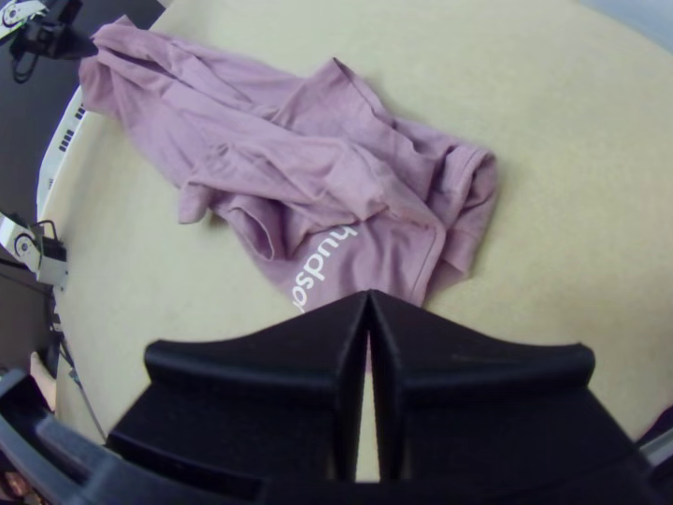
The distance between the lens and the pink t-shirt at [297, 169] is 19.6 centimeters.
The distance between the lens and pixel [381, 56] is 23.4 centimeters.
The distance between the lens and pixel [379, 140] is 18.1 centimeters.
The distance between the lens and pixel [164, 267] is 29.5 centimeters.
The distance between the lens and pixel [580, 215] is 15.7 centimeters.
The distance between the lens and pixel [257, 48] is 30.3 centimeters.
